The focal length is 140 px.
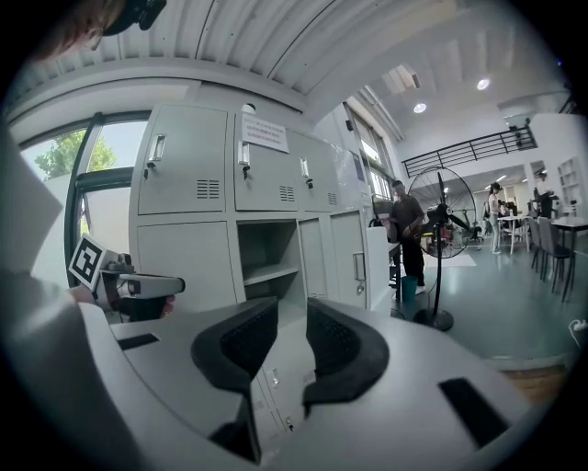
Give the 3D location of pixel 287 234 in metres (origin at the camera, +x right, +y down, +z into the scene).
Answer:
(-0.029, 0.009, 0.663)

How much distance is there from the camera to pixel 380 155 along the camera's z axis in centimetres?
386.2

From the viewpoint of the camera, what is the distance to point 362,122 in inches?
135.93

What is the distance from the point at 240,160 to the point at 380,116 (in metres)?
5.54

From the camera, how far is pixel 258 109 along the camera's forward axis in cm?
102.3

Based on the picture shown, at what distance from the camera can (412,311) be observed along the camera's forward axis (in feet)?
3.88

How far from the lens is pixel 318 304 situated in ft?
0.28

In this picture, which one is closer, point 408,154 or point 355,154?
point 355,154

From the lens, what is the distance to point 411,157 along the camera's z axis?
393.0 cm

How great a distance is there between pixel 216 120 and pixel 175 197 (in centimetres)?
32.7

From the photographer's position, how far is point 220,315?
0.07 metres

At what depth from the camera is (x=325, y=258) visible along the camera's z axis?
1.635ft

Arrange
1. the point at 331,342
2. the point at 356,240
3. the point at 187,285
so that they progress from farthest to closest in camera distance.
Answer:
the point at 356,240 → the point at 187,285 → the point at 331,342

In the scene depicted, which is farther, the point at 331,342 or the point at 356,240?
the point at 356,240

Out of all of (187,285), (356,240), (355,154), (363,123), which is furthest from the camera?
(363,123)

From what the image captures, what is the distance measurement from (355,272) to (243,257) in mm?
603

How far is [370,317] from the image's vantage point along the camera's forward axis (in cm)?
6.0

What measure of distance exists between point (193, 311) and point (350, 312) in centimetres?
44.2

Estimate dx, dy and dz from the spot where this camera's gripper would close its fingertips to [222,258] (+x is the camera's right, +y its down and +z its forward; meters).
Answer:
(-0.205, 0.025, 0.282)

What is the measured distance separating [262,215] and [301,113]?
5.251ft

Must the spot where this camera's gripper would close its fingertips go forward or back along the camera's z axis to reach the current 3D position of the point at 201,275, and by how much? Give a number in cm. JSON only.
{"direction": "forward", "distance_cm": 24.1}

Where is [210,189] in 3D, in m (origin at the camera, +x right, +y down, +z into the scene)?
(-0.257, -0.135, 0.386)

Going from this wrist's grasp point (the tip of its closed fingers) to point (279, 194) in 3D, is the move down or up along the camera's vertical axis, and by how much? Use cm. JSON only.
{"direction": "up", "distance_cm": 19.9}

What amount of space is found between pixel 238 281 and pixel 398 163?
620.7 cm

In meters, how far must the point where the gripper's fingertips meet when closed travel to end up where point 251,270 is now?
0.57

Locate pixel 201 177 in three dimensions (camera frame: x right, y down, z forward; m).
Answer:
(-0.286, -0.172, 0.371)
